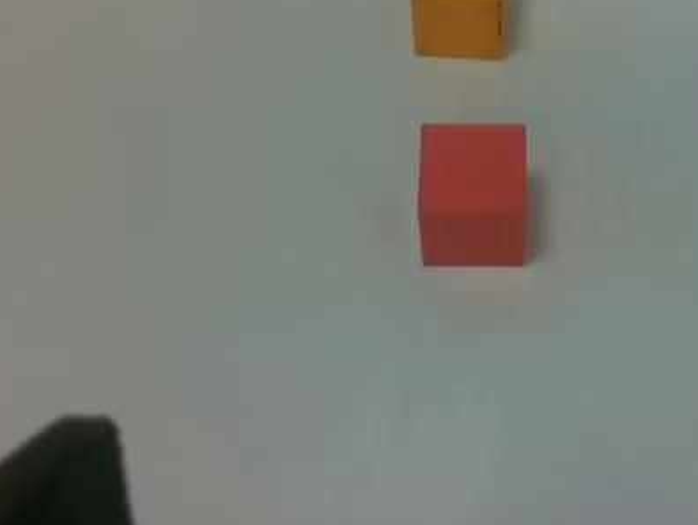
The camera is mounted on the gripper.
Q: is the red cube @ 472,164 more than 6 cm across
Write 1 for yes and 0 for no.
A: 0
Q: left or right: which way should the red cube @ 472,164 move to be centred horizontally in the shot?
A: left
